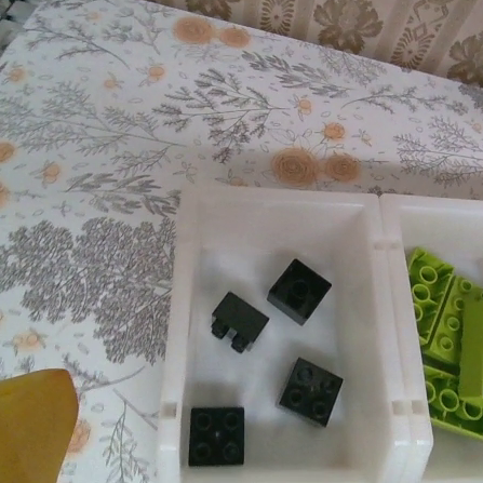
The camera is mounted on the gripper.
Give the lateral move that would center the gripper on the white tray @ (390,298). In meters, please. Reply in plain English.
Seen from the wrist camera, the white tray @ (390,298) is offset from the fingertips by 0.061 metres to the right.
Tell me whether the jaws would still fall short of the white tray @ (390,298) once pushed 0.2 metres along their axis.
no
